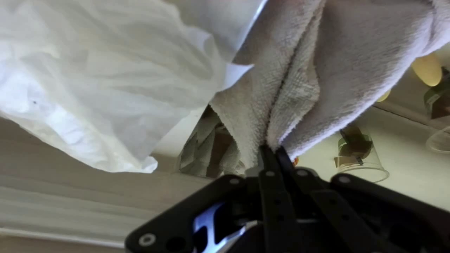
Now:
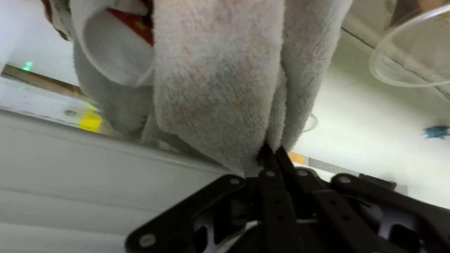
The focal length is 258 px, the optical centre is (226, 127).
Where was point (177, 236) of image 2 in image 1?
on the gripper
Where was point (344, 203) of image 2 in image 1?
on the gripper
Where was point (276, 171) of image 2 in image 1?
on the gripper
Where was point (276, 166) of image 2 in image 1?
on the gripper
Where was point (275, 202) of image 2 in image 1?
on the gripper
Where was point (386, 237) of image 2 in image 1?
on the gripper
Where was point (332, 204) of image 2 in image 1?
on the gripper
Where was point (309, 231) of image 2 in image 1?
on the gripper
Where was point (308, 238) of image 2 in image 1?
on the gripper
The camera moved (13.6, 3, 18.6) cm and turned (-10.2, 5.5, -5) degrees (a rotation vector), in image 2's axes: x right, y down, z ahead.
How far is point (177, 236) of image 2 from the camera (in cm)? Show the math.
Same point in image 1: it moves with the camera, so can't triangulate
Depth by eye ≈ 8.7 cm
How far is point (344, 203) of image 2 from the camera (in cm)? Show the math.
Same point in image 1: it moves with the camera, so can't triangulate
Depth by eye ≈ 9.7 cm
